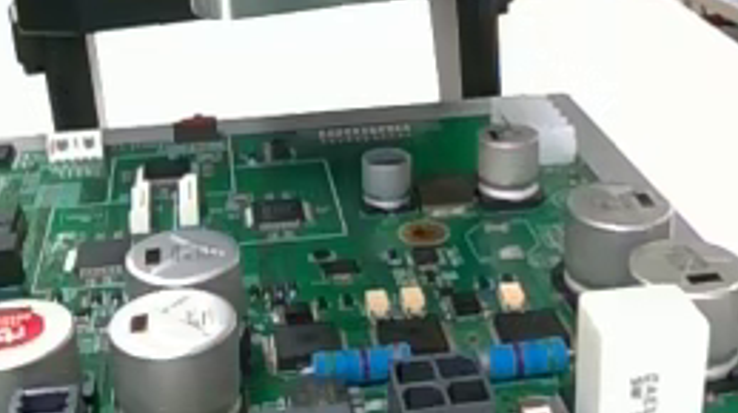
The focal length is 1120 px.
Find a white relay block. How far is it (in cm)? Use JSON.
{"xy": [642, 374], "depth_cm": 15.0}
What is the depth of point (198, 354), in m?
0.162
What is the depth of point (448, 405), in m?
0.150
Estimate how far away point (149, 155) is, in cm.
26.8
